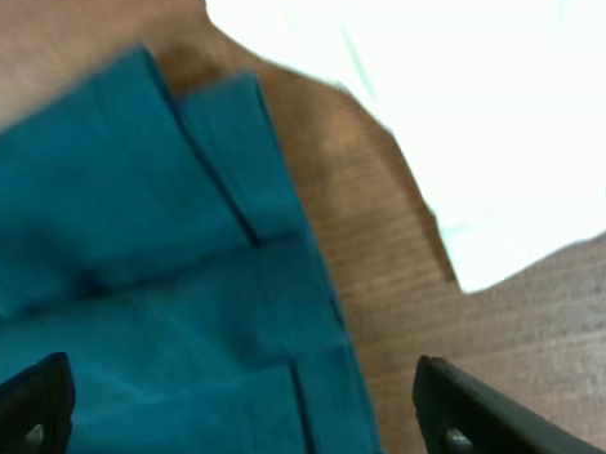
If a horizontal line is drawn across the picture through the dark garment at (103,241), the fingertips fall below it.
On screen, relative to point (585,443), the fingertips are higher.
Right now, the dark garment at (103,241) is 3.4 in from the gripper tips.
